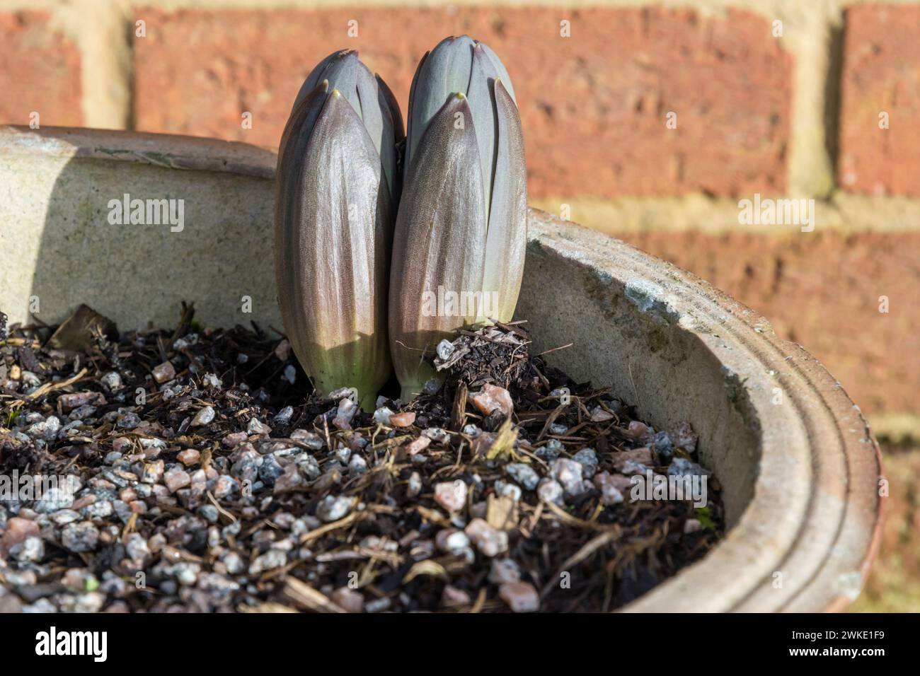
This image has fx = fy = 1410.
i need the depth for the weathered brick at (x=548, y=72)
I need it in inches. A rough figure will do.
18 inches.
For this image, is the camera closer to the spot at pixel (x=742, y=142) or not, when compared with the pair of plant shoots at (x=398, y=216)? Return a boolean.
False
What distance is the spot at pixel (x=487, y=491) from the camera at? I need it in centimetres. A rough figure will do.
30 centimetres.
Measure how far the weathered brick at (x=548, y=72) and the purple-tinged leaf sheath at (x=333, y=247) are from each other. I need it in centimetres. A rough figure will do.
16 centimetres.
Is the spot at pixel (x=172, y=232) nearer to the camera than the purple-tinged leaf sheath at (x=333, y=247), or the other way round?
The purple-tinged leaf sheath at (x=333, y=247).
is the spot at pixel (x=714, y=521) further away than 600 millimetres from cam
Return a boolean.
False
